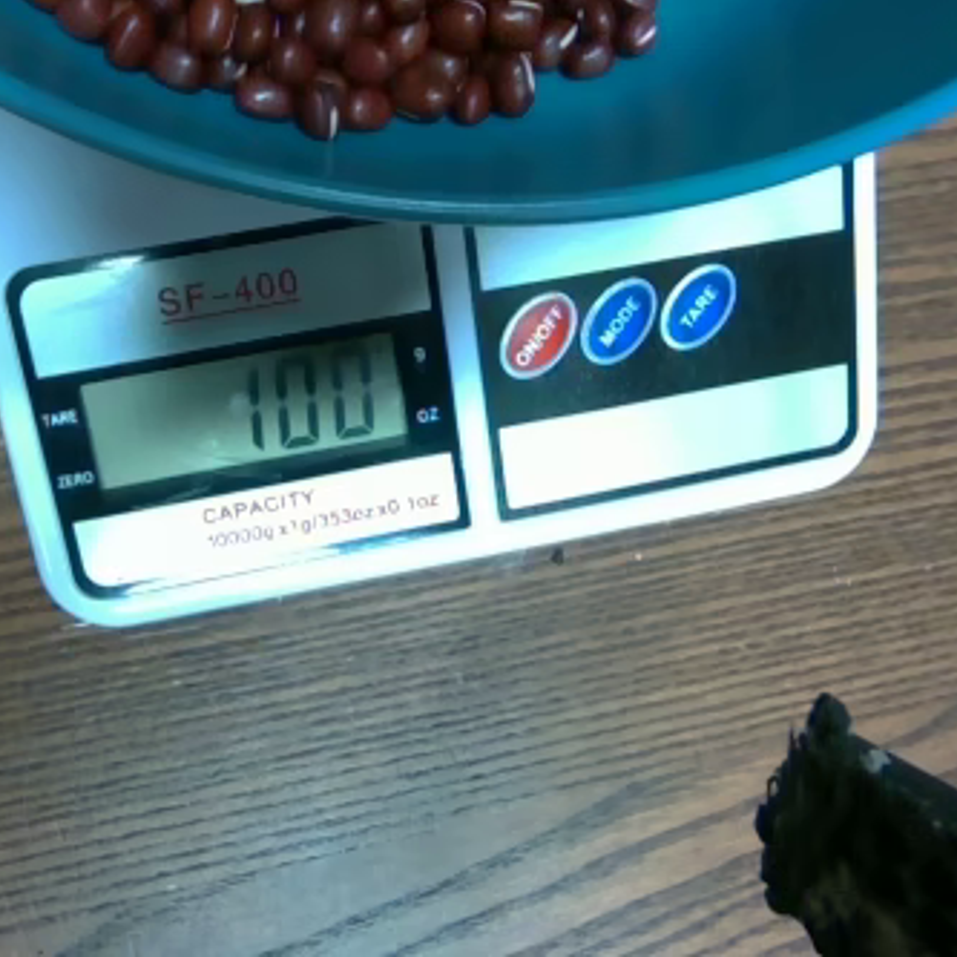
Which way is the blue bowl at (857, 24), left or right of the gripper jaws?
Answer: right
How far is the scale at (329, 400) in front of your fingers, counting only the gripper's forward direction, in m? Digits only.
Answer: 0.073
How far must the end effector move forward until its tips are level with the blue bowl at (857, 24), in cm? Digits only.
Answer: 4.0
